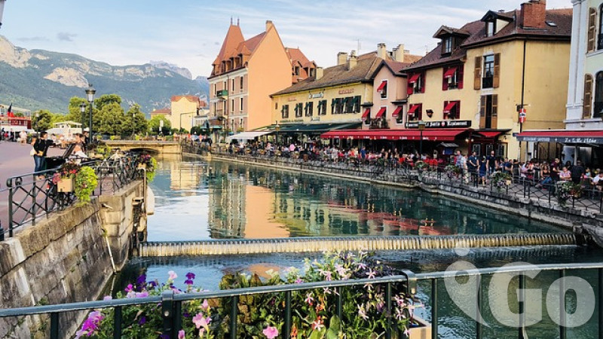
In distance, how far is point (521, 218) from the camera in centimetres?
2375

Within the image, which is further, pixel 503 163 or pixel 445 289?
pixel 503 163

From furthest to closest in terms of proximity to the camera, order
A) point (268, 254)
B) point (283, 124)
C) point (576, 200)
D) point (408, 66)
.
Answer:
point (283, 124)
point (408, 66)
point (576, 200)
point (268, 254)

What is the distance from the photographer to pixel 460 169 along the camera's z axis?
30406 mm

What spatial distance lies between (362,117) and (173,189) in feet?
78.2

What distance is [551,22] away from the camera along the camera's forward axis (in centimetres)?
3681

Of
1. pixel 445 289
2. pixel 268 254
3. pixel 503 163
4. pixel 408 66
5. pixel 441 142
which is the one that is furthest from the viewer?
pixel 408 66

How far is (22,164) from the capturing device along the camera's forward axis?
24.1 metres

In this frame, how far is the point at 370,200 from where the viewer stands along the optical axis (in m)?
30.4

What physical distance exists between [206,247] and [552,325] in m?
9.72

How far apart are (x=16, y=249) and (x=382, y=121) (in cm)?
4378

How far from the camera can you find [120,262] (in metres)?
14.4

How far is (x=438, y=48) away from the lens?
148ft

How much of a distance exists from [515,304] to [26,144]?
5740 centimetres

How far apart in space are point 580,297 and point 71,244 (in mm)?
12059

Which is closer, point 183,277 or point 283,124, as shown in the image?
point 183,277

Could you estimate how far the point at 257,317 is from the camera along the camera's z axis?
396cm

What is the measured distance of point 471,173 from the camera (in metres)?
30.1

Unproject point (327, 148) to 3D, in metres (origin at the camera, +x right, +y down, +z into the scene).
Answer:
(2.56, -2.12, 52.41)

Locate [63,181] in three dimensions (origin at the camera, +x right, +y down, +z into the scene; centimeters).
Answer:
(-486, 24, 1086)

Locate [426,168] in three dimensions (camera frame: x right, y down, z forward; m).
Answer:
(8.08, -0.07, 34.44)

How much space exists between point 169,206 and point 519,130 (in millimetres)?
22501

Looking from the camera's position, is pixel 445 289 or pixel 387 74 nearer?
pixel 445 289
